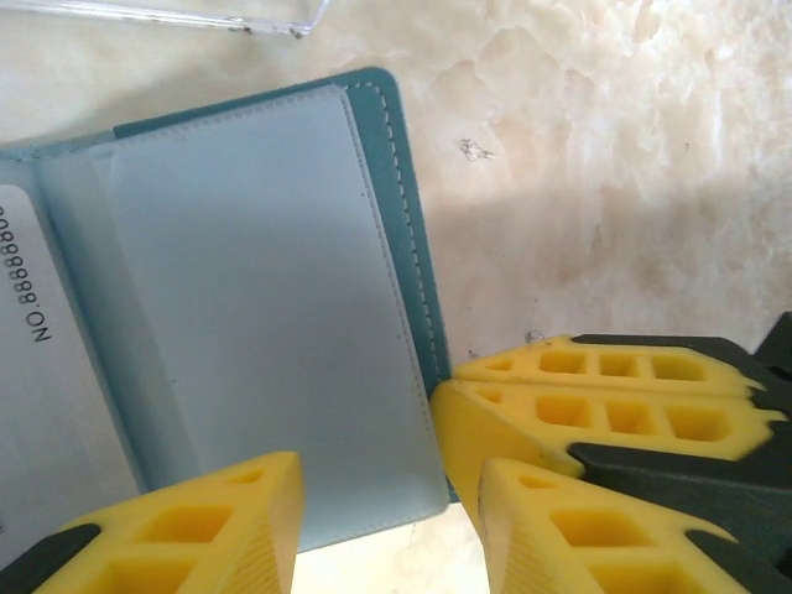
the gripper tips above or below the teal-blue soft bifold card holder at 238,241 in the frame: below
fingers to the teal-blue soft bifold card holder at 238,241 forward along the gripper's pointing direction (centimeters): 2.3
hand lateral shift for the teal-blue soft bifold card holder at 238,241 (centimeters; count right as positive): -3.1
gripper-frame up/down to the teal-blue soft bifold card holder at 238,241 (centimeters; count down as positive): -4.0
